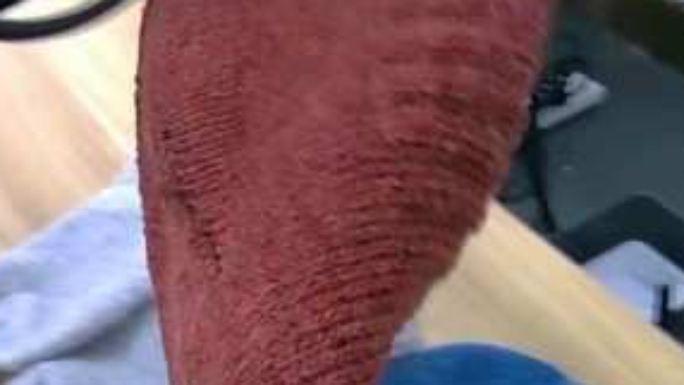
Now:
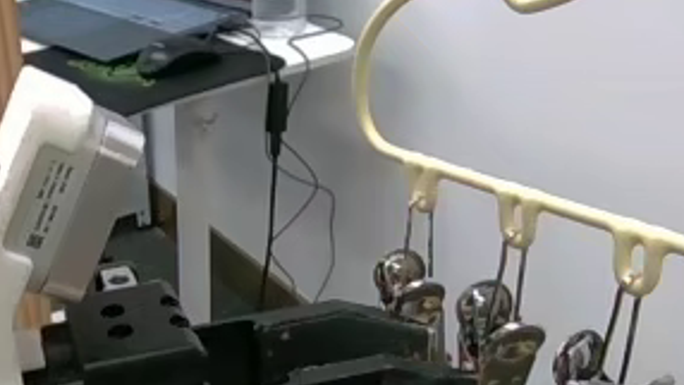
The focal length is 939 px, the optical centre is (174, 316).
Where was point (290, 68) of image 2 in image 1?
out of view
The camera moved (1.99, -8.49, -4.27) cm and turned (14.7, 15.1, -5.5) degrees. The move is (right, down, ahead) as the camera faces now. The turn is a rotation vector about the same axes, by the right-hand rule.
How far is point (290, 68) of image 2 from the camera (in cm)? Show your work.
Same point in image 1: out of view, so can't triangulate
Depth by eye ≈ 118.0 cm
